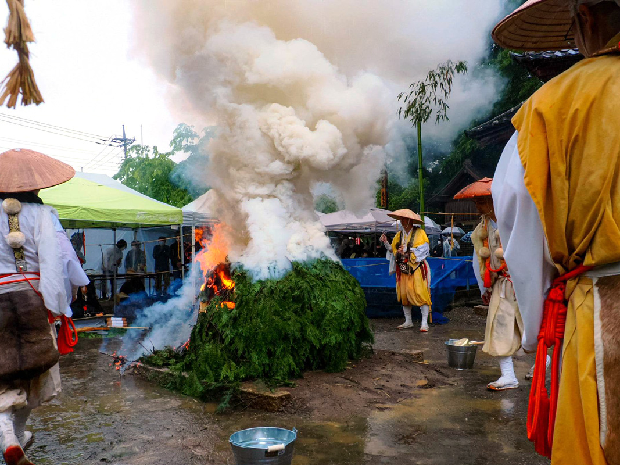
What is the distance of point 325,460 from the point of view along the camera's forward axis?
143 inches

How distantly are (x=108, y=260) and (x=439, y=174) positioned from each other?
56.6 ft

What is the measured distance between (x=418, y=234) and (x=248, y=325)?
4.93m

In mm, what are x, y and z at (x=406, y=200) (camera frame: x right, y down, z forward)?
(4834, -1619, 25132)

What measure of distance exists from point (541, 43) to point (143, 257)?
14.0 meters

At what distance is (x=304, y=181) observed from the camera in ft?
21.5

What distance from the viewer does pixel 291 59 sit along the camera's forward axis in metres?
6.24

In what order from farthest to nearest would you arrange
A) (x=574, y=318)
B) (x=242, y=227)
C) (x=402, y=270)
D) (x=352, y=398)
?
(x=402, y=270)
(x=242, y=227)
(x=352, y=398)
(x=574, y=318)

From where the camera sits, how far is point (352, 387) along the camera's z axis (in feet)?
16.7

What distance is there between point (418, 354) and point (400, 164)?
10.8 meters

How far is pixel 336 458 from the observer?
3.66 m

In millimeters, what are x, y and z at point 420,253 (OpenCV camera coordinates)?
(2000, 382, 9043)

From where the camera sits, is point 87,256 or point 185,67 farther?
point 87,256

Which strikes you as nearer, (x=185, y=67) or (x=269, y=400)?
(x=269, y=400)

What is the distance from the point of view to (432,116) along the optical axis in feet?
55.8

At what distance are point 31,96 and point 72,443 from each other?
3.43 m

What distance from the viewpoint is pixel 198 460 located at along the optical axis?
3688 millimetres

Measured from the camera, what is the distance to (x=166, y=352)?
238 inches

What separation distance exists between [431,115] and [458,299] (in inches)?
308

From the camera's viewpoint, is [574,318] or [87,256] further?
[87,256]

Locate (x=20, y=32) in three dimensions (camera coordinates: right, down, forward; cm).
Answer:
(-88, -60, 150)

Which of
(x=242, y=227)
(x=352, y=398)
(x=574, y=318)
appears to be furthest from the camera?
(x=242, y=227)

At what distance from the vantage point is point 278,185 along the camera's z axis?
6291 millimetres
